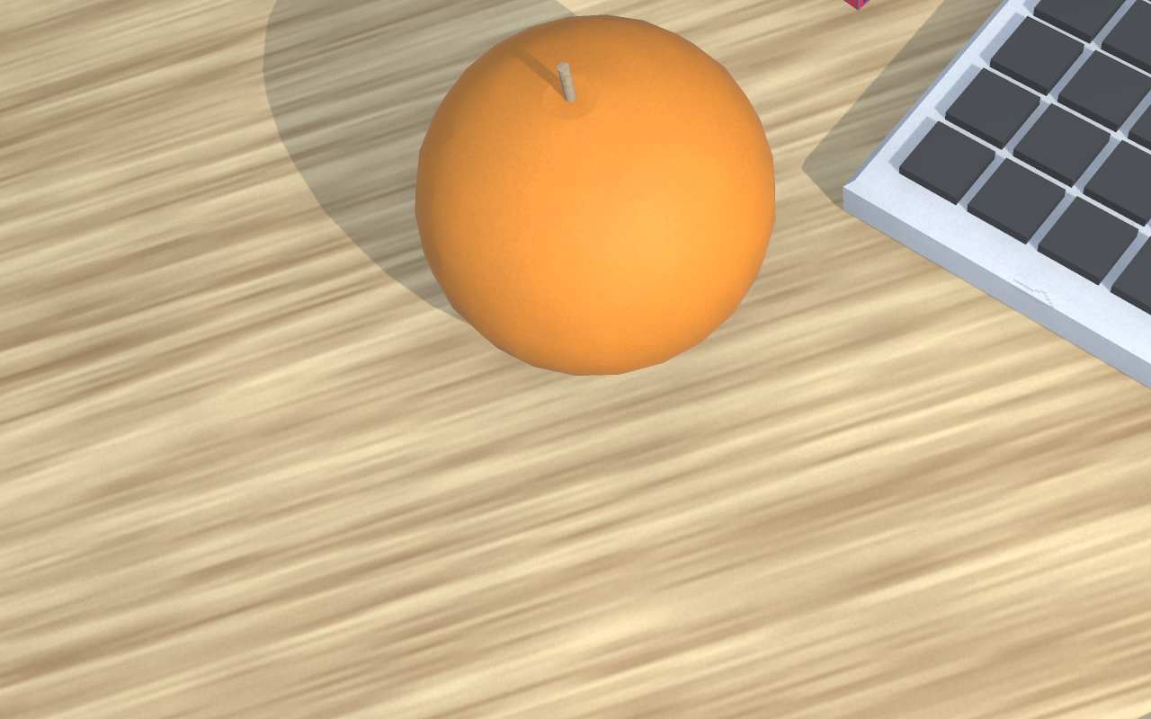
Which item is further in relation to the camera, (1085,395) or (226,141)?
(226,141)

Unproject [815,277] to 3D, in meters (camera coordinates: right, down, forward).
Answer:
(0.058, -0.020, 0.411)

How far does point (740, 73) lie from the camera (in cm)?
44.3

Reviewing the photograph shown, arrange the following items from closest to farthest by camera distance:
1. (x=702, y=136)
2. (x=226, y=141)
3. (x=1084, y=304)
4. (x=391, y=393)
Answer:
(x=702, y=136) → (x=1084, y=304) → (x=391, y=393) → (x=226, y=141)

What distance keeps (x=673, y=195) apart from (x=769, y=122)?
0.094 meters

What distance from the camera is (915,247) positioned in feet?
1.335

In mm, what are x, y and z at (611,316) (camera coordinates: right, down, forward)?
(7, -9, 357)

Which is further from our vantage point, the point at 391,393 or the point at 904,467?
the point at 391,393

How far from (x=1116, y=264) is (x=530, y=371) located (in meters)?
0.138

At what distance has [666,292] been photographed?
35.6 cm

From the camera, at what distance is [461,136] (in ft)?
1.183

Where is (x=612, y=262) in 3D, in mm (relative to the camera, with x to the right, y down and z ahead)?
(8, -20, 349)

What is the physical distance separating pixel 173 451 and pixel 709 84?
159mm

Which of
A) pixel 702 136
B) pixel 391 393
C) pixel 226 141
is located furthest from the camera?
pixel 226 141

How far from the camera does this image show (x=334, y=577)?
393 mm

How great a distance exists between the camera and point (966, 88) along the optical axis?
410 millimetres

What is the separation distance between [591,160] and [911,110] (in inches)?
4.16

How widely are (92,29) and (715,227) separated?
0.726 feet

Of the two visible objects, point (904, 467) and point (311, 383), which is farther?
point (311, 383)

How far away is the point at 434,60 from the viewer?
0.460 metres

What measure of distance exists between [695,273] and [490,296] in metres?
0.044

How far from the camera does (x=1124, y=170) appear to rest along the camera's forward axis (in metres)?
0.393

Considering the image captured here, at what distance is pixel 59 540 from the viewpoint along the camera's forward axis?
1.338 feet
